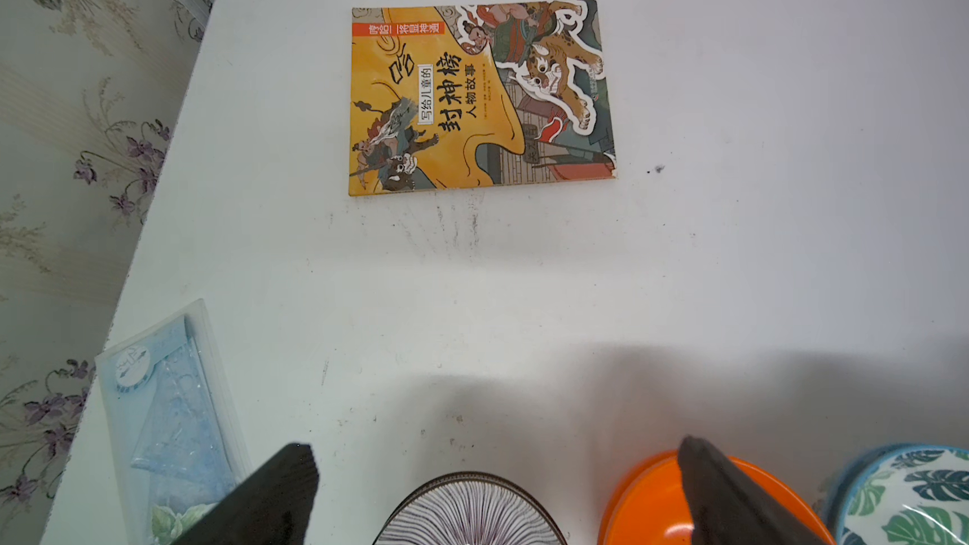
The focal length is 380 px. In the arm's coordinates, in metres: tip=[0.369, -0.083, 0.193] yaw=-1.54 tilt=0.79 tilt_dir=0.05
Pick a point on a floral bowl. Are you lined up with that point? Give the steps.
Floral bowl: pixel (930, 514)
Spot straight below the gripper: (505, 406)
Gap right in the picture ~ 0.240 m
Gap up in the picture ~ -0.052 m
Picture right, in the arm's axes = (cos(yaw), sin(yaw)) = (cos(-1.54), sin(-1.54)) = (0.031, -1.000)
Picture up, in the arm's axes = (-sin(yaw), cos(yaw)) = (1.000, 0.031)
Move = gap right * picture right + gap up * picture up = 0.240 * (0.031, -1.000) + (-0.052) * (1.000, 0.031) = (-0.045, -0.242) m
Target = tip + move = (0.369, -0.083) + (-0.045, -0.242) = (0.324, -0.325) m
Length of the move = sqrt((-0.045)**2 + (-0.242)**2) = 0.246 m
Lined up (within 0.02 m)? 0.246 >= 0.02, so no
